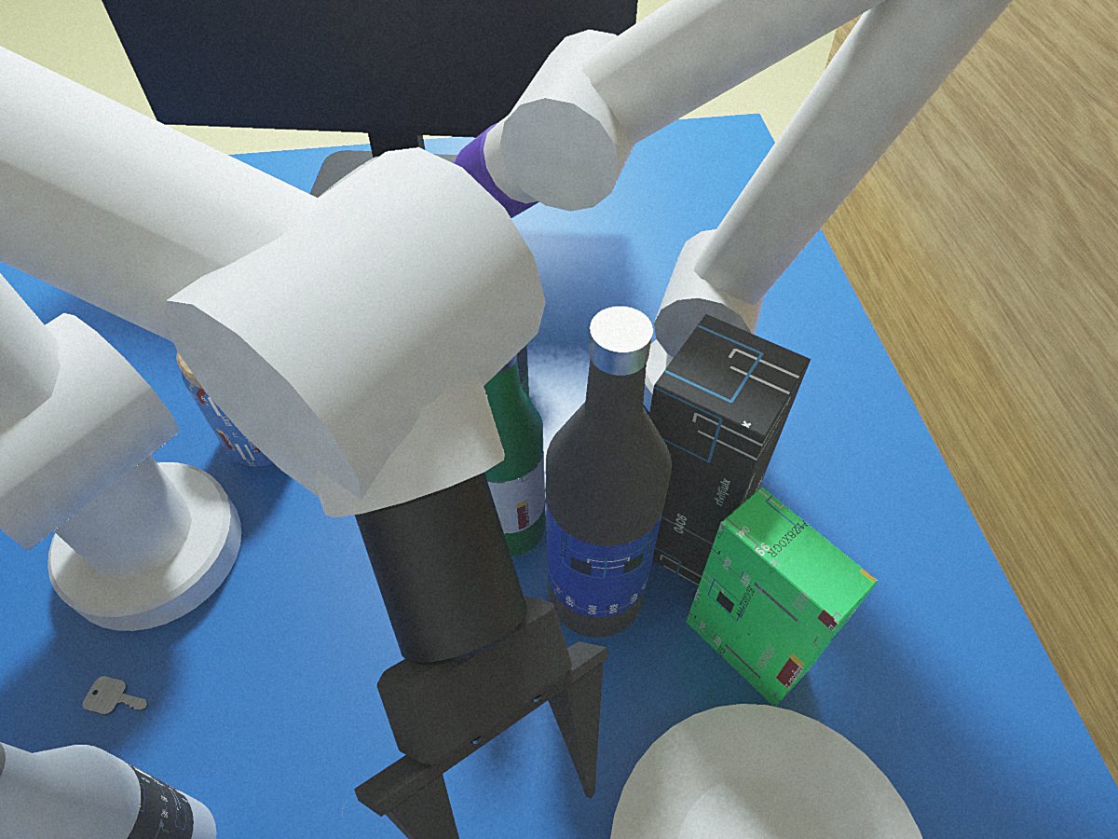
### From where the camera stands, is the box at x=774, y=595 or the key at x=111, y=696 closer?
The box.

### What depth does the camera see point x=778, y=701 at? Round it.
0.54 m.

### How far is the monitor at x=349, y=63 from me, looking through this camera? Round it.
0.77 m.

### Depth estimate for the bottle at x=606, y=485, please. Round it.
0.43 m.

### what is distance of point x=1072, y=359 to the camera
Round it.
0.63 m.

